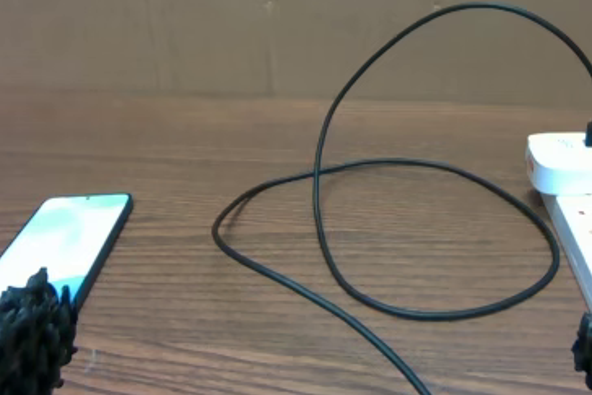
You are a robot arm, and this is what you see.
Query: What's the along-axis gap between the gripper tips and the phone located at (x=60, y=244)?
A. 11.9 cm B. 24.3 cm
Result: B
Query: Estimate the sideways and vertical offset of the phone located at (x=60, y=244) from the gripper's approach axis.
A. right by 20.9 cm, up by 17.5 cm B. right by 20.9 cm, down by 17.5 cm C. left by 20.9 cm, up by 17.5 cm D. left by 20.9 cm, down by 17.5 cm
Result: D
